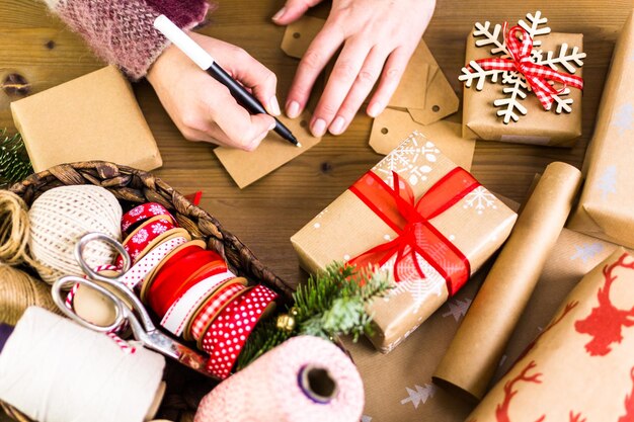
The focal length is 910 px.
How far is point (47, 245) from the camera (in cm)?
64.4
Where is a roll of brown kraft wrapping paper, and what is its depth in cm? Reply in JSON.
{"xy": [508, 284], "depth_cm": 70.9}
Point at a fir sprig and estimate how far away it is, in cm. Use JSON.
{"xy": [322, 310], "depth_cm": 58.9}
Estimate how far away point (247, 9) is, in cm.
85.6
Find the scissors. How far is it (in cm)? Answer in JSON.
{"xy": [124, 310], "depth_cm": 61.9}
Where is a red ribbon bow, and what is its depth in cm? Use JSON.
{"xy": [415, 227], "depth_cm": 70.8}
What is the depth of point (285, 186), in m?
0.791
